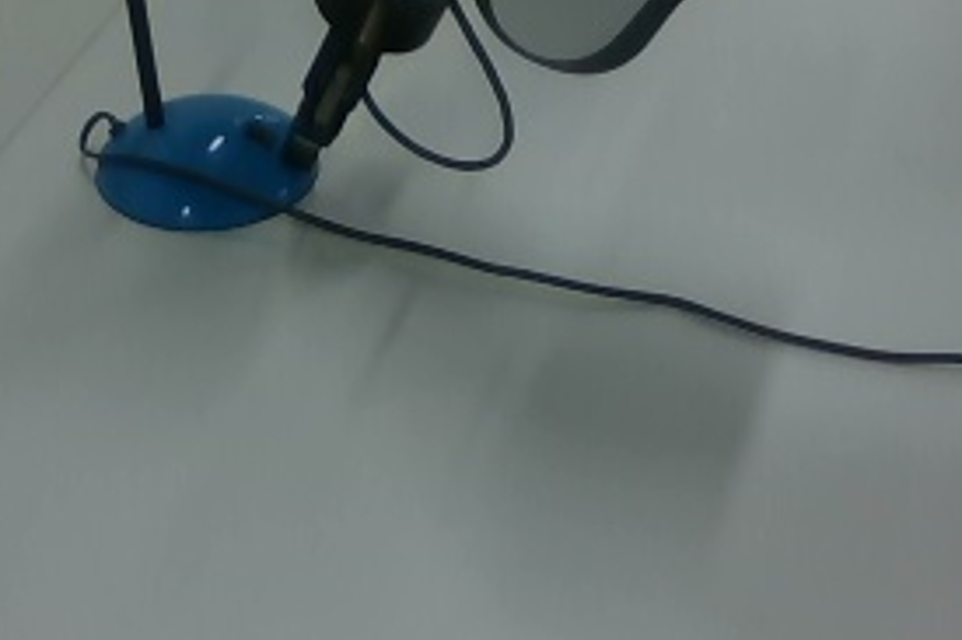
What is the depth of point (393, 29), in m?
1.180
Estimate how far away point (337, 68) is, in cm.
120.6
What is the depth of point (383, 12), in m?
1.171
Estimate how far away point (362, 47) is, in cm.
119.1
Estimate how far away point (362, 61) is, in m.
1.198
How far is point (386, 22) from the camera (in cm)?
117.6
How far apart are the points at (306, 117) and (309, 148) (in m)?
0.080
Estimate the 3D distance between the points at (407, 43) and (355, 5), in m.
0.040
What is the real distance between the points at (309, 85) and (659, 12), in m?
0.290
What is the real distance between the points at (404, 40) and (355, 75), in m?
0.035
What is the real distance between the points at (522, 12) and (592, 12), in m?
0.034
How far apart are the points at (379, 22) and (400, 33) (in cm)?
1.4
